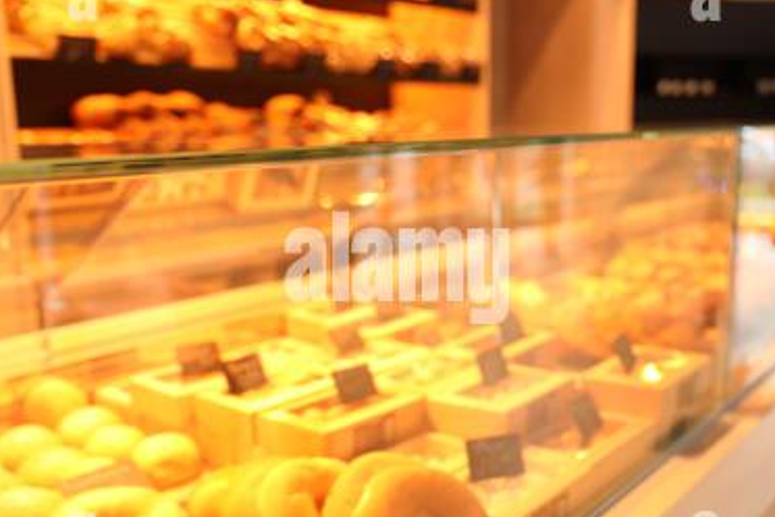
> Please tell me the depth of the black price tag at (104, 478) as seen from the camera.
roughly 105.5 cm
